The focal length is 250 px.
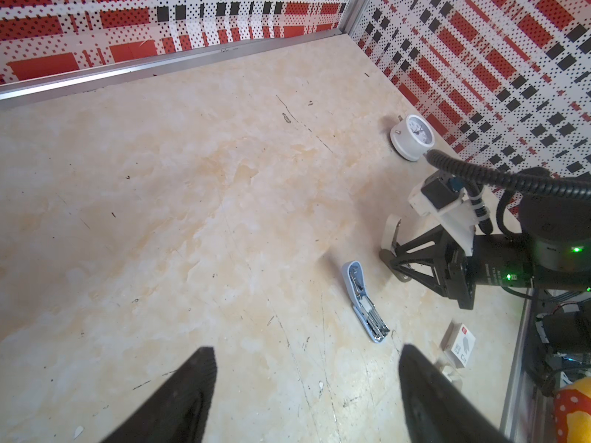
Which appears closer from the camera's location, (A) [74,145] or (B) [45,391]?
(B) [45,391]

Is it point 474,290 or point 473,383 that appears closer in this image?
point 474,290

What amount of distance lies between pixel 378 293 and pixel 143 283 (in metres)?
0.304

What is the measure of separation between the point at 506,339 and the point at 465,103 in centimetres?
52.1

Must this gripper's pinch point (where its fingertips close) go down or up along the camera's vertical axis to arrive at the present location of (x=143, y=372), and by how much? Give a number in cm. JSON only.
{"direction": "down", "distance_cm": 8.4}

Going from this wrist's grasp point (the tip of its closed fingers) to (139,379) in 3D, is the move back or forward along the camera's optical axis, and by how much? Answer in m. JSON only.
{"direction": "forward", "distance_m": 0.147}

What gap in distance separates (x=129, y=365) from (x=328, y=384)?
0.685 ft

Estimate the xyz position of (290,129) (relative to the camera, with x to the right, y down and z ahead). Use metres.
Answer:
(-0.007, -0.153, 0.443)

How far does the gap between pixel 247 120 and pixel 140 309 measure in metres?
0.296

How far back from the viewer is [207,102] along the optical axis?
40.2 centimetres

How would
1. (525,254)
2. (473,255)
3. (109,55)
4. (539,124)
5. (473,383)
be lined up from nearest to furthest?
(525,254)
(473,255)
(473,383)
(109,55)
(539,124)

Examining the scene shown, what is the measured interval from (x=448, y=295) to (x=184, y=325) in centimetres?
30.8

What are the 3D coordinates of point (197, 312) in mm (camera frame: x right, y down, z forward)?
(-107, 93, 280)

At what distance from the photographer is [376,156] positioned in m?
0.500

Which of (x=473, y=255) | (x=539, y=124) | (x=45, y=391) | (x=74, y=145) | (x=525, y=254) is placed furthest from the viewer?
(x=539, y=124)

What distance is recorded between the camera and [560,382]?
415mm

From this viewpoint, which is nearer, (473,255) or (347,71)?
(473,255)

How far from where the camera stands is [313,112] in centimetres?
48.3

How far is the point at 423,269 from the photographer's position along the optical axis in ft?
1.216

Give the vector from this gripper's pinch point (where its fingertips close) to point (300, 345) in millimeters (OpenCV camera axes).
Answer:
(4, 90, 209)

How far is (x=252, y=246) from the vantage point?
0.333 m

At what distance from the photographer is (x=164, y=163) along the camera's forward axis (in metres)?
0.336

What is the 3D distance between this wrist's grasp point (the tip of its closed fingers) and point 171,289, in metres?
0.233

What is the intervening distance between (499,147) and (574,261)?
56.1cm

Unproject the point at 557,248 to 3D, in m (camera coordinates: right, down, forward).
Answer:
(0.208, 0.020, 0.188)

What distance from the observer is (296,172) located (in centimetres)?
40.8

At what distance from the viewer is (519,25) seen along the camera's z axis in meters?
0.492
